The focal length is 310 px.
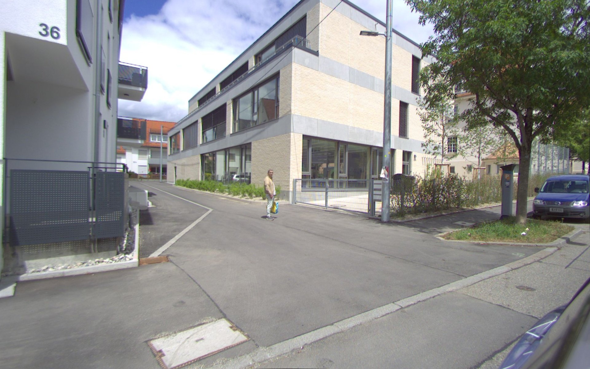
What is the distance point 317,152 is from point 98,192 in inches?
906

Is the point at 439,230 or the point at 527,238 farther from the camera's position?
the point at 439,230

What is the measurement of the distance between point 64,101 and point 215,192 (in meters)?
15.1

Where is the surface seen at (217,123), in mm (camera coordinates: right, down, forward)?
(-6340, -4807, 26416)

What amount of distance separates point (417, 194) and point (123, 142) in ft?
53.1

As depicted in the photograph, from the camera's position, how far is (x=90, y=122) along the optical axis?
6.97 metres

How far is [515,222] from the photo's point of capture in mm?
8966

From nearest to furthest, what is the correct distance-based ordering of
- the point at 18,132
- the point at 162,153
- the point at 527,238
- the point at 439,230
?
the point at 18,132, the point at 527,238, the point at 439,230, the point at 162,153

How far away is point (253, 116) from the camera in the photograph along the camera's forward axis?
67.9 ft

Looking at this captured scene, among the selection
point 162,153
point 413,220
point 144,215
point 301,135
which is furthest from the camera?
point 162,153

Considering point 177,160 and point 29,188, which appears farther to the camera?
point 177,160

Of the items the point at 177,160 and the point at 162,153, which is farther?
the point at 162,153

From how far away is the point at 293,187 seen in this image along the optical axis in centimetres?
1597

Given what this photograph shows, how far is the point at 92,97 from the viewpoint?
281 inches

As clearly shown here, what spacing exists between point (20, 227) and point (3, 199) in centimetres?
43

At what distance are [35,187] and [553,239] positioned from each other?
10.4 meters

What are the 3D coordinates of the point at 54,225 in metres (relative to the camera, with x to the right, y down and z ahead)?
(-3.43, 0.62, 4.42)

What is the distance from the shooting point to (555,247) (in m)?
6.70

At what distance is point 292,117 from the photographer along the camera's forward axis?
1594 centimetres

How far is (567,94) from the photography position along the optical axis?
8746mm

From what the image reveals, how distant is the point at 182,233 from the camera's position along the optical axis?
7799 mm

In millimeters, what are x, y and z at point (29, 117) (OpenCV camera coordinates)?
(-5225, -1221, 6084)

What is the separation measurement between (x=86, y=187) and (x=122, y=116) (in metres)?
14.4
